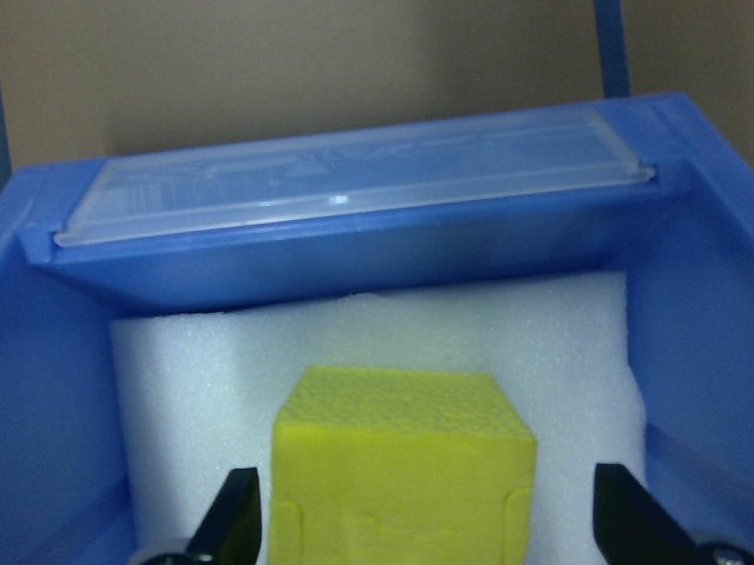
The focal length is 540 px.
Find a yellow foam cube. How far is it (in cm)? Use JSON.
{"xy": [404, 467], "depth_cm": 12.7}
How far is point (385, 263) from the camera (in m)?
0.171
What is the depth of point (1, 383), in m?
0.138
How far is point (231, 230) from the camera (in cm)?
15.1
